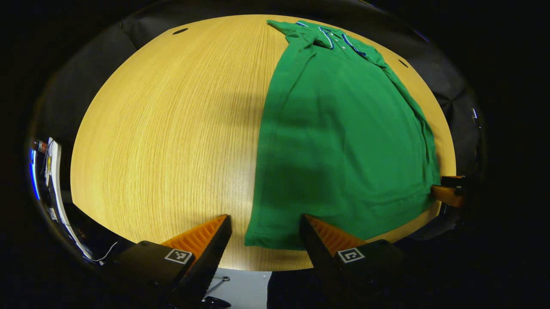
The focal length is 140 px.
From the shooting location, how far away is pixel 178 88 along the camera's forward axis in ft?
0.411

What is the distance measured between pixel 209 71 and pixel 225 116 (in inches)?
3.38

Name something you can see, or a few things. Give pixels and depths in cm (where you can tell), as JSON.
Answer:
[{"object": "round wooden table", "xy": [172, 141], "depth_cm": 11.7}, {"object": "green polo shirt", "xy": [343, 141]}]

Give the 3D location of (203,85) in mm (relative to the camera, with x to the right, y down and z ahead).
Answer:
(-84, -95, 128)

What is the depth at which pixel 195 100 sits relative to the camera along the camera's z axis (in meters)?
0.124

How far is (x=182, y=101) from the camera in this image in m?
0.123

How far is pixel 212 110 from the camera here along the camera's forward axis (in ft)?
0.408

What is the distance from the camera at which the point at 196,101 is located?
12.4 centimetres

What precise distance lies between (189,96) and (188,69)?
2.52 inches

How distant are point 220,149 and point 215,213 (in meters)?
0.070

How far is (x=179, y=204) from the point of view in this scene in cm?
10.9

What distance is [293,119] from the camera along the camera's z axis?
0.131m

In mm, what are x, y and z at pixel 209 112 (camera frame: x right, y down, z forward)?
(-67, -51, 124)

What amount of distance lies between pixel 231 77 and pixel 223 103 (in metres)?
0.043

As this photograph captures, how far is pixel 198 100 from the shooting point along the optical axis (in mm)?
125
